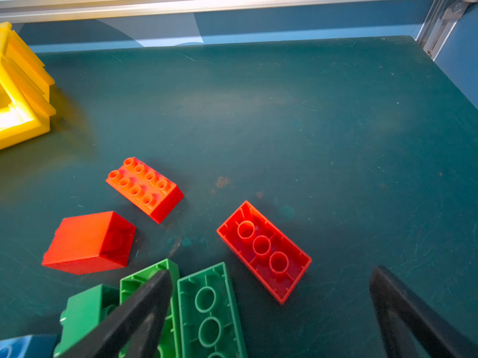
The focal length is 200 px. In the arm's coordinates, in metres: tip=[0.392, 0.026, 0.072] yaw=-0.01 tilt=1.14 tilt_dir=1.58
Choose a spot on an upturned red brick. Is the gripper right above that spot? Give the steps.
Upturned red brick: pixel (263, 251)
Going straight down, the gripper lands at: (264, 301)
Offset right in the image ~ 0.001 m
Offset up in the image ~ 0.027 m
Image right, in the arm's axes = (cos(yaw), sin(yaw)) = (cos(-0.01), sin(-0.01)) = (1.000, -0.010)
Image up, in the arm's axes = (-sin(yaw), cos(yaw)) = (0.010, 1.000)
Move = offset right * image right + offset up * image up = 0.001 * (1.000, -0.010) + 0.027 * (0.010, 1.000) = (0.001, 0.027) m
Goal = tip + move = (0.392, 0.026) + (0.001, 0.027) = (0.393, 0.053) m
Length of the move = sqrt(0.001**2 + 0.027**2) = 0.027 m
Lined up (within 0.02 m)? 0.027 >= 0.02, so no
